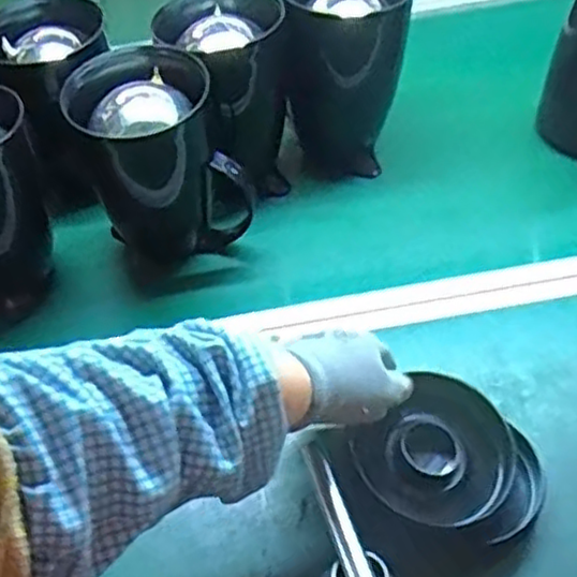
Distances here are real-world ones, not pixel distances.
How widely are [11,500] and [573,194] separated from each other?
0.718 metres

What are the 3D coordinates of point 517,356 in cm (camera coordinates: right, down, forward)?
(20.0, 6.1, 68.0)

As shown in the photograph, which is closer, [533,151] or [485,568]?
[485,568]

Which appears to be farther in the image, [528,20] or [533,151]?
[528,20]

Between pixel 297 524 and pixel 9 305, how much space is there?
0.362 m

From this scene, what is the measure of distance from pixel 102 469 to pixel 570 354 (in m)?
0.463

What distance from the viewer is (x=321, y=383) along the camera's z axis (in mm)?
488

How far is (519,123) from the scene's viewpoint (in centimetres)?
92.7

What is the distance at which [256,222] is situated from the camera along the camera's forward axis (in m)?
0.785

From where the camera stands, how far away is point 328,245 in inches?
31.14

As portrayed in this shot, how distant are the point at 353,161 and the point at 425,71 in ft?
0.538

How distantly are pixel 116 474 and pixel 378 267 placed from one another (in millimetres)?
456

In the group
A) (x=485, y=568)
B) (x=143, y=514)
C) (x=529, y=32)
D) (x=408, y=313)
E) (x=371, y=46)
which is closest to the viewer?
(x=143, y=514)

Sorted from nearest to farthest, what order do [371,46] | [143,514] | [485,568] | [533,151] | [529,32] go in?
[143,514], [485,568], [371,46], [533,151], [529,32]

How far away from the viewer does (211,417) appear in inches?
16.91

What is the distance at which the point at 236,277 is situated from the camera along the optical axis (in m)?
0.759

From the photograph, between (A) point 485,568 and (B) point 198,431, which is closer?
(B) point 198,431

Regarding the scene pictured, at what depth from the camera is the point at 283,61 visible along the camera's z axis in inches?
30.96

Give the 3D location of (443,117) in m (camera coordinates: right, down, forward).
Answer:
(0.180, -0.199, 0.923)

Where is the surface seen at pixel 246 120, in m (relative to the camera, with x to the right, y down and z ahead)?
(-0.047, -0.180, 0.829)

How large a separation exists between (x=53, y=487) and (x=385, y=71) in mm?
620

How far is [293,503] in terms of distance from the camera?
0.595 meters

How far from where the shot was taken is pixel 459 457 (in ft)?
1.847
